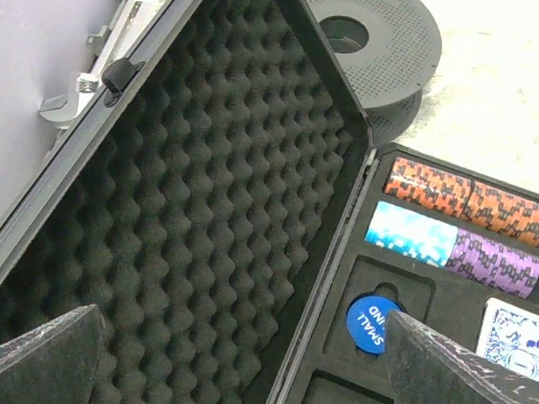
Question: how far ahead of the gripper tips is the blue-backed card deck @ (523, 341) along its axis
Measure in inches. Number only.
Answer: 4.2

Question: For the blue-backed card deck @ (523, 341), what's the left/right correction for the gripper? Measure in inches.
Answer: 8.0 to the right

